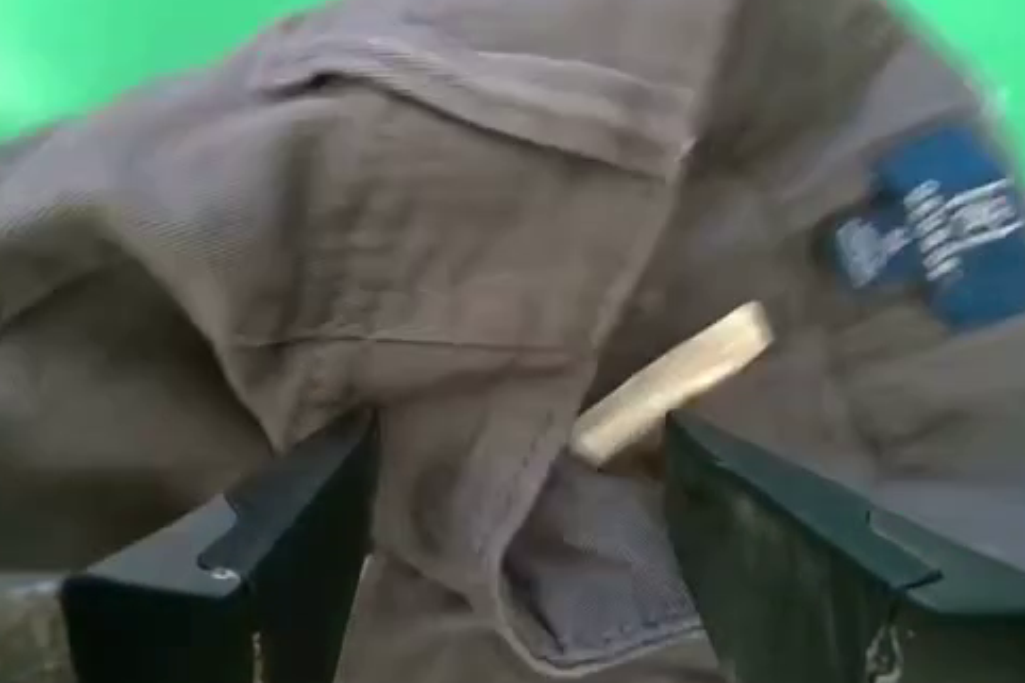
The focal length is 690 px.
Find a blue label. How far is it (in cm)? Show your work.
Position in the image: (928, 230)
Endpoints: (886, 151), (974, 328)
Size in the image = sqrt((974 - 886)^2 + (328 - 151)^2) = 198 px
True size ≈ 4.2 cm
Distance = focal length * true size / size in the image = 690 * 4.2 / 198 = 14.6 cm
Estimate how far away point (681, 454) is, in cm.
9.2
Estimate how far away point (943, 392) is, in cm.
14.6
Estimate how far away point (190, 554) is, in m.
0.062
